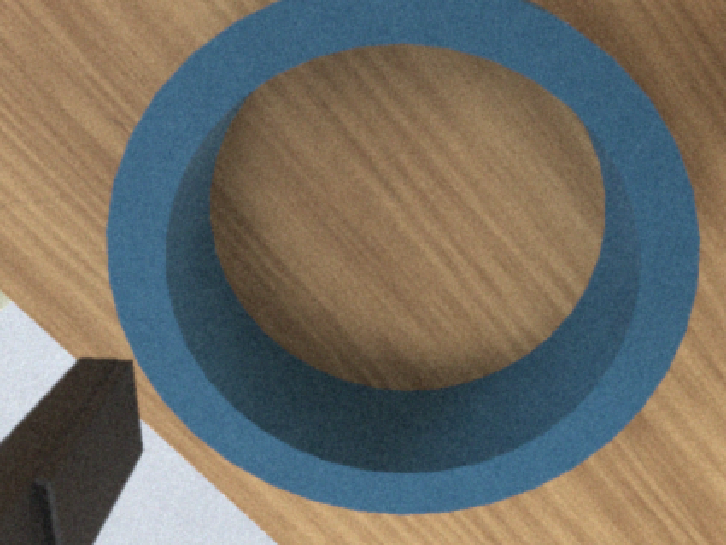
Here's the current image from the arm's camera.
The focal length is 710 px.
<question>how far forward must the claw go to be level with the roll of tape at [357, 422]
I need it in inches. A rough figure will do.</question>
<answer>Looking down the gripper's axis, the fingertips are behind the roll of tape at [357, 422] by 2 inches.</answer>
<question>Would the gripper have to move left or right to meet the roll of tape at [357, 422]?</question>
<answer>Relative to the end effector, the roll of tape at [357, 422] falls on the left.</answer>
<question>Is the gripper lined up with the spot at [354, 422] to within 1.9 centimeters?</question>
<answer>nope</answer>
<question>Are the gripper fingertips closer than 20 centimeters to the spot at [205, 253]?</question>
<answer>yep</answer>
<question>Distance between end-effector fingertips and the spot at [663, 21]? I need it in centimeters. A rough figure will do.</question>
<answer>Measured from the fingertips, the spot at [663, 21] is 8 centimeters away.</answer>
